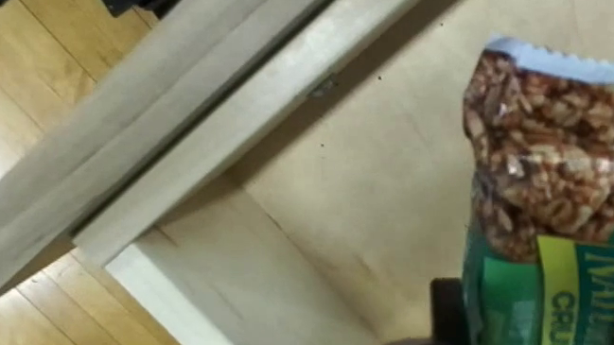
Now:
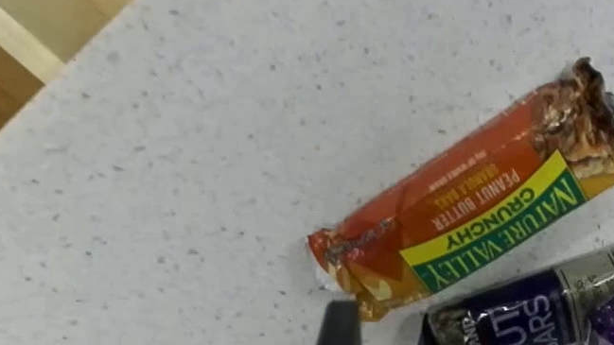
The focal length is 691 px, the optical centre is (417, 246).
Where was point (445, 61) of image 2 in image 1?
out of view
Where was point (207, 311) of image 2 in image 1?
out of view
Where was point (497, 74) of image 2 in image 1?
out of view
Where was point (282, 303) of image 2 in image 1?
out of view
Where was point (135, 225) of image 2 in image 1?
out of view
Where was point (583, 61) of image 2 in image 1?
out of view
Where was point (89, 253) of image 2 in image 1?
out of view
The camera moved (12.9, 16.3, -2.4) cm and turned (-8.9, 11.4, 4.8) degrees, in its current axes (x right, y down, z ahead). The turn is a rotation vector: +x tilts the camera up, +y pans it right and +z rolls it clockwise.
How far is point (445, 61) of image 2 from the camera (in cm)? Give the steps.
Match in image 1: out of view, so can't triangulate
Estimated depth: about 24.3 cm
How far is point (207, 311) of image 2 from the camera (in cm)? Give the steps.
Match in image 1: out of view, so can't triangulate
Estimated depth: about 27.5 cm
